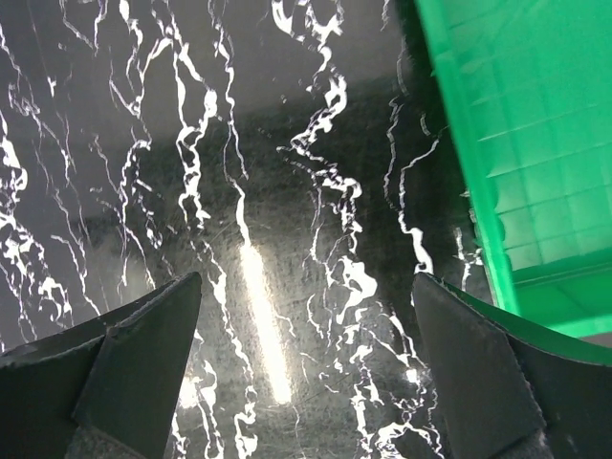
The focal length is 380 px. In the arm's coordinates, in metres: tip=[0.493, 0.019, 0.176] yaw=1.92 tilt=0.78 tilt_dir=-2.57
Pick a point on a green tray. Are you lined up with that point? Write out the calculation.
Green tray: pixel (516, 143)
Where the gripper would land if lowered straight down: (350, 235)
Gap right in the image ≈ 0.122 m
Gap up in the image ≈ 0.069 m
Image right, in the arm's axes = (cos(yaw), sin(yaw)) = (cos(1.92), sin(1.92)) = (-0.342, 0.940)
Image up, in the arm's axes = (-sin(yaw), cos(yaw)) = (-0.940, -0.342)
Move = gap right * image right + gap up * image up = 0.122 * (-0.342, 0.940) + 0.069 * (-0.940, -0.342) = (-0.107, 0.091) m
Goal = tip + move = (0.493, 0.019) + (-0.107, 0.091) = (0.386, 0.110) m
Distance to move = sqrt((-0.107)^2 + 0.091^2) = 0.140 m
Lined up (within 0.02 m)? 0.140 >= 0.02, so no
